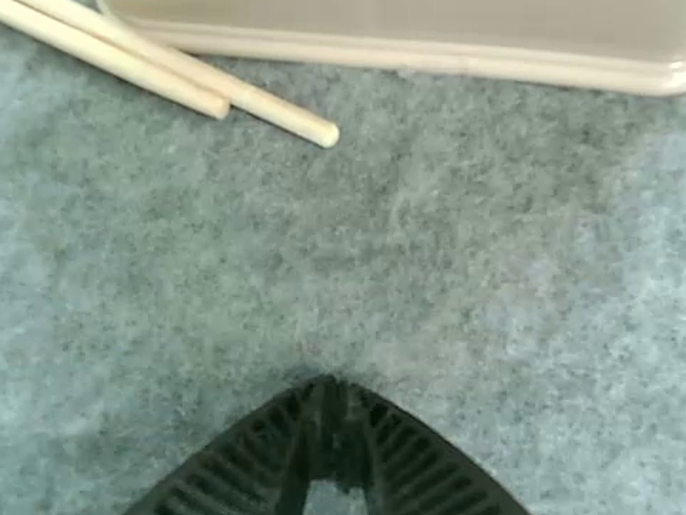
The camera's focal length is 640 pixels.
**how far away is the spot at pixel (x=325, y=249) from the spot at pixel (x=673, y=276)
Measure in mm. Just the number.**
80

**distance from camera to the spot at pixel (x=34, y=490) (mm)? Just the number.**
156

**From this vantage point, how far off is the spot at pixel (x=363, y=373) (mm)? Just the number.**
150

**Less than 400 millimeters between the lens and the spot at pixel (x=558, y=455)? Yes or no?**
Yes

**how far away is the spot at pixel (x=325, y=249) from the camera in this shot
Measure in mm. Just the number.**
157

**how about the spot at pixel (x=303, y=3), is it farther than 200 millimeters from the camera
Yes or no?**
No

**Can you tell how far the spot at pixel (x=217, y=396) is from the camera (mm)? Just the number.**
154

